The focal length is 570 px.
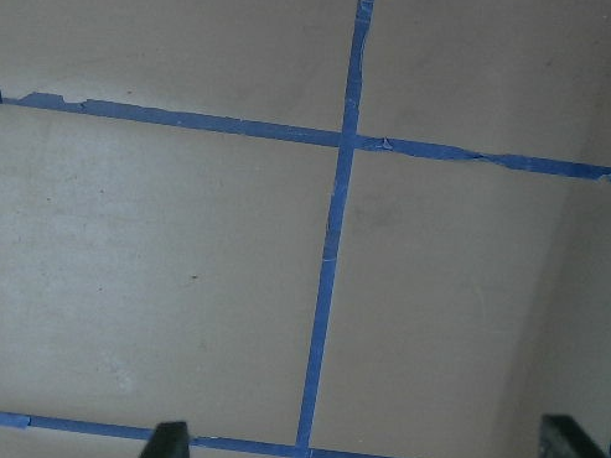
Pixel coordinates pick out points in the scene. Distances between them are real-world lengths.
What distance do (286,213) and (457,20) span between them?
169 millimetres

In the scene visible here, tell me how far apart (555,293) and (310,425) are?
205 millimetres

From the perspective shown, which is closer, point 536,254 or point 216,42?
point 216,42

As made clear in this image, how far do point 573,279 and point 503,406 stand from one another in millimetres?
109

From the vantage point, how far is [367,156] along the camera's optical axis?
0.39m

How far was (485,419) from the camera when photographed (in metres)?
0.43

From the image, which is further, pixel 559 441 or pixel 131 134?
pixel 131 134

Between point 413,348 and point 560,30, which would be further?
point 413,348

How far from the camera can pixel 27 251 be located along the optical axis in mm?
408

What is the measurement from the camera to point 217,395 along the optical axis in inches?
16.97

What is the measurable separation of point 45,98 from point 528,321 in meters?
0.37

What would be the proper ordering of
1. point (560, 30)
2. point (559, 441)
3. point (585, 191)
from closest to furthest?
point (559, 441)
point (560, 30)
point (585, 191)

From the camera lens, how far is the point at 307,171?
38.9 cm

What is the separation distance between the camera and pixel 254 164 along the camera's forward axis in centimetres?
38.9

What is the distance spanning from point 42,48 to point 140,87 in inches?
2.63

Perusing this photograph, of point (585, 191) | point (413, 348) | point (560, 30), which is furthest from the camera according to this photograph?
point (413, 348)

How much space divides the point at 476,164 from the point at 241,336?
20.6cm

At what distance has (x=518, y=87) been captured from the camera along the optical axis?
1.219ft

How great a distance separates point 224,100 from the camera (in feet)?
1.25

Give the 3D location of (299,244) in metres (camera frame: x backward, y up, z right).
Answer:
(-0.401, -0.011, -0.004)

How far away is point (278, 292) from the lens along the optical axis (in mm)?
411

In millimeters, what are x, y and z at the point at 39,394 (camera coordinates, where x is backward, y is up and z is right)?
(-435, -124, -199)

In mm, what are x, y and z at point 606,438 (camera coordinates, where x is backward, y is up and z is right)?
(-430, -160, 229)
